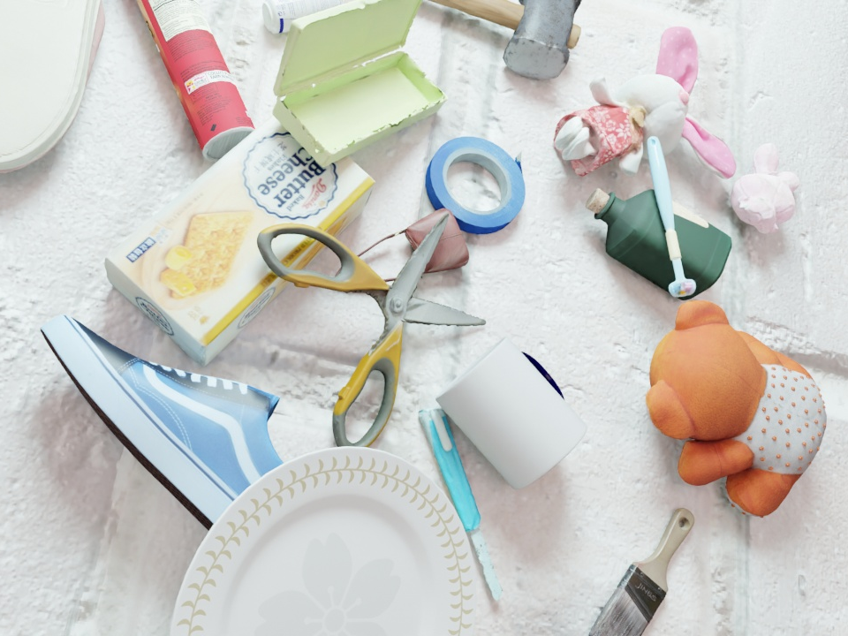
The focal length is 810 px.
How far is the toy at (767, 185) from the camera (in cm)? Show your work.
Opposite edges: (777, 150), (734, 212)
Physical size across the view: about 7.5 cm
Apparent size = sqrt((777 - 734)^2 + (212 - 150)^2) = 75 px
Depth = focal length * physical size / apparent size = 810 * 7.5 / 75 = 81.0 cm
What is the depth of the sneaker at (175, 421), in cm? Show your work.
Opposite edges: (51, 318), (234, 499)
Physical size across the view: about 18.9 cm
Apparent size = sqrt((234 - 51)^2 + (499 - 318)^2) = 257 px
Depth = focal length * physical size / apparent size = 810 * 18.9 / 257 = 59.6 cm
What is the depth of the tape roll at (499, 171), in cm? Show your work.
Opposite edges: (424, 185), (524, 185)
Physical size across the view: about 9.3 cm
Apparent size = 524 - 424 = 100 px
Depth = focal length * physical size / apparent size = 810 * 9.3 / 100 = 75.3 cm
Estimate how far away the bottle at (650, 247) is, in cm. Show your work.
Opposite edges: (588, 200), (720, 277)
Physical size across the view: about 14.2 cm
Apparent size = sqrt((720 - 588)^2 + (277 - 200)^2) = 153 px
Depth = focal length * physical size / apparent size = 810 * 14.2 / 153 = 75.2 cm
